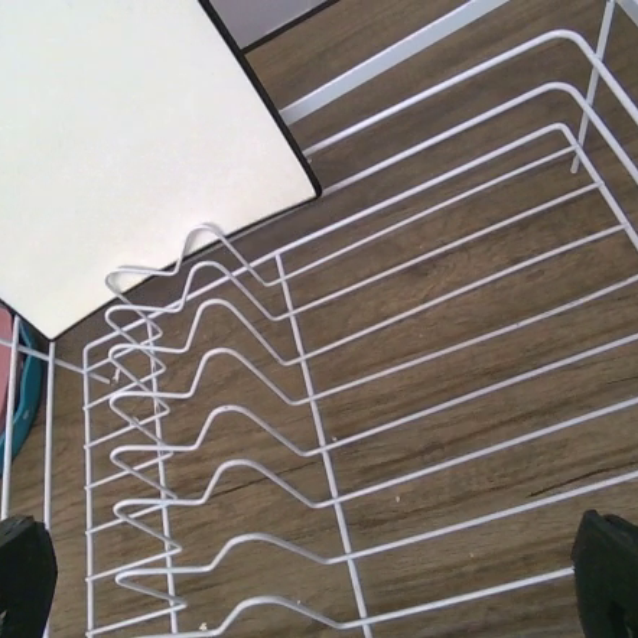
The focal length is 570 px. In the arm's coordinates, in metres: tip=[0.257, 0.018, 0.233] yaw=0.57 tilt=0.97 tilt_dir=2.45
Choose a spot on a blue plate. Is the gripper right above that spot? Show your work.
Blue plate: at (32, 374)
Going straight down, the gripper lands at: (490, 603)
Gap right in the picture ≈ -0.330 m
Gap up in the picture ≈ 0.169 m
Picture right, in the arm's axes = (cos(yaw), sin(yaw)) = (cos(0.57), sin(0.57)) = (0.842, 0.540)
Picture up, in the arm's axes = (-sin(yaw), cos(yaw)) = (-0.540, 0.842)
Move = gap right × picture right + gap up × picture up = -0.330 × (0.842, 0.540) + 0.169 × (-0.540, 0.842) = (-0.369, -0.036) m
Goal = tip + move = (0.257, 0.018) + (-0.369, -0.036) = (-0.112, -0.018) m
Length of the move = √((-0.369)² + (-0.036)²) = 0.371 m
Lined up (within 0.02 m)? 0.371 ≥ 0.02, so no
